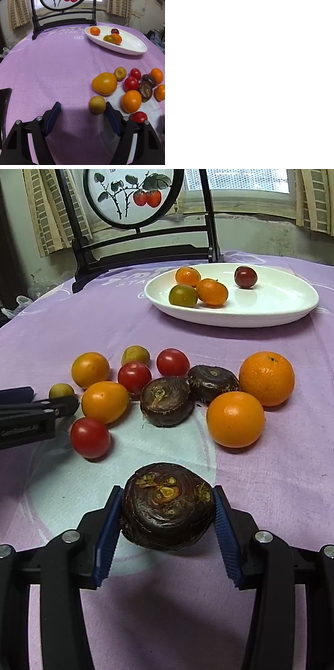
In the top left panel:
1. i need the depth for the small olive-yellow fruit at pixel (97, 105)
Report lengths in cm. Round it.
around 10 centimetres
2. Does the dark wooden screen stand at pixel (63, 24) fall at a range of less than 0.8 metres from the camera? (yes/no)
yes
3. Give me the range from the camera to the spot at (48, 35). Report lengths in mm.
around 307 millimetres
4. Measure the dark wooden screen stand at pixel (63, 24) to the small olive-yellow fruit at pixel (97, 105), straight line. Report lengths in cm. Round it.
around 46 centimetres
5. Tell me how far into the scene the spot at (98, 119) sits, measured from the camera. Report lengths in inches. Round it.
around 4 inches
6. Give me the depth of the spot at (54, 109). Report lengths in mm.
around 93 millimetres
